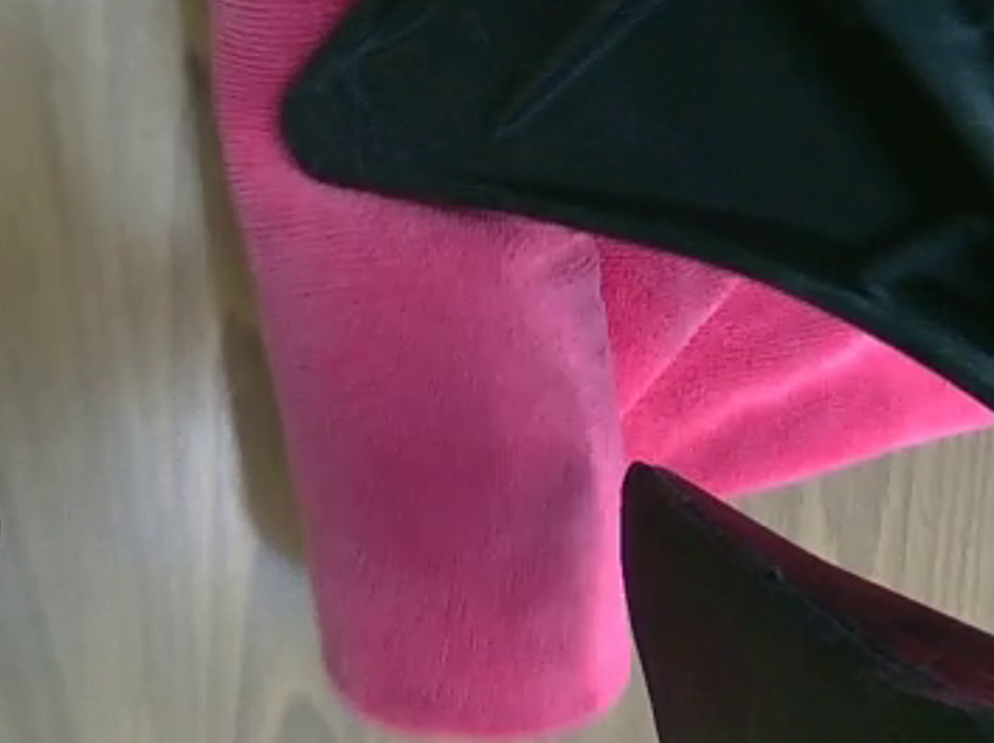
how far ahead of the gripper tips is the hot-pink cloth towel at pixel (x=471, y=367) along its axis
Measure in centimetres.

2.0 cm

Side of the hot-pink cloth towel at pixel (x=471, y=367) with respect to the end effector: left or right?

right

